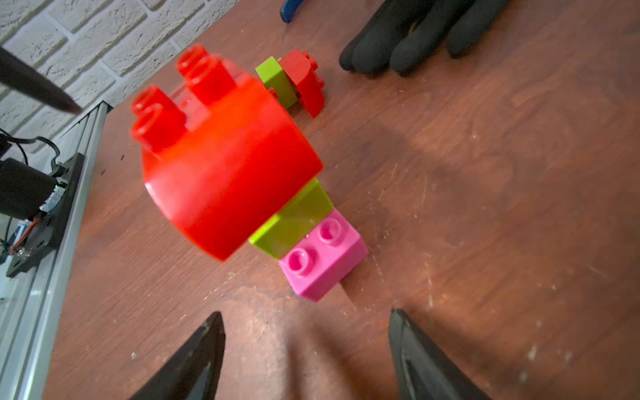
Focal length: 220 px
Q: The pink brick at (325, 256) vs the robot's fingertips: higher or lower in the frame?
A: higher
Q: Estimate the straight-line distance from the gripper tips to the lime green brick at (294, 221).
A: 4.5 cm
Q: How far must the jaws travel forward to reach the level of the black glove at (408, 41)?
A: 11.4 cm
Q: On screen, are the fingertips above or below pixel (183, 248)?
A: below
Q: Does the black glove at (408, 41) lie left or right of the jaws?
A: right
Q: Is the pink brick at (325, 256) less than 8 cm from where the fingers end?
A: yes
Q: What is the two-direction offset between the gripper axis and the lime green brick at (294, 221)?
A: 0.6 cm to the left, then 4.4 cm up
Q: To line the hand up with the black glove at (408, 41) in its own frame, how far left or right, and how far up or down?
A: 6.5 cm to the right, then 10.7 cm up
